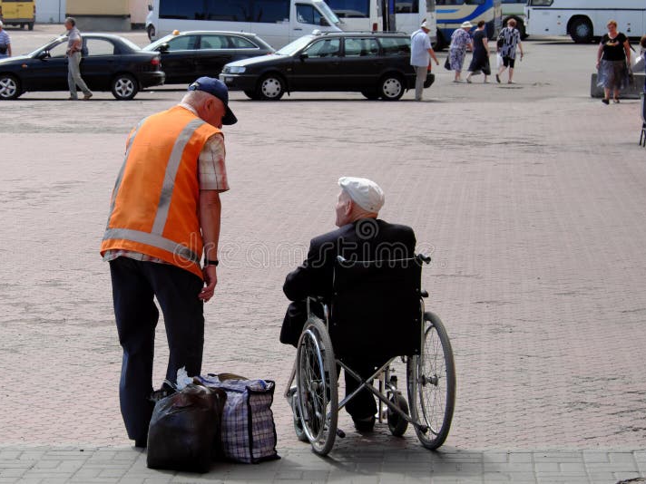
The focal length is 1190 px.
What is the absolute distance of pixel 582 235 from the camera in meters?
11.1

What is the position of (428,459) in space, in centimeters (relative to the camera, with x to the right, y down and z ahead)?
(45, 93, 510)

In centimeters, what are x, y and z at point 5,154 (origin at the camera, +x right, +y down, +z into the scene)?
(-454, -125, 1695)

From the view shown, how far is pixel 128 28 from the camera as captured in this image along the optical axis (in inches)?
2286

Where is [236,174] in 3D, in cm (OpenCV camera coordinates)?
(-110, -86, 1502)

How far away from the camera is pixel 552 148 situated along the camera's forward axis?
18.1 metres

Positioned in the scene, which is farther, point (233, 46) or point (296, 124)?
point (233, 46)

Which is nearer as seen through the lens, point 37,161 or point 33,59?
point 37,161

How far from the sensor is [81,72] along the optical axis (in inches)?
1029

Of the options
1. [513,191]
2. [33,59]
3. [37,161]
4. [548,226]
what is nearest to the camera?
[548,226]

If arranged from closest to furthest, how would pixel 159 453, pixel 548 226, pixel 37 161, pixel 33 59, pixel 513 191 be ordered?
pixel 159 453, pixel 548 226, pixel 513 191, pixel 37 161, pixel 33 59

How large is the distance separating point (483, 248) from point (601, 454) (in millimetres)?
5513

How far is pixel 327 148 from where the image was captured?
58.6 ft

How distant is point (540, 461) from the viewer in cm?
492

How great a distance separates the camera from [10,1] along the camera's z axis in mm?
54848

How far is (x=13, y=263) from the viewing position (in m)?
9.71

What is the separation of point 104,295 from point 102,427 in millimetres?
3059

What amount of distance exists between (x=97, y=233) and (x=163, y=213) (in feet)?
20.2

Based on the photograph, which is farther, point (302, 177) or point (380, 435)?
point (302, 177)

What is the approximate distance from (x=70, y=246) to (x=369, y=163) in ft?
20.8

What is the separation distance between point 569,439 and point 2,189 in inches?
383

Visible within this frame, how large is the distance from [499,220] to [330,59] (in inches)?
602

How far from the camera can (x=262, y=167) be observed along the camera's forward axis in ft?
51.6
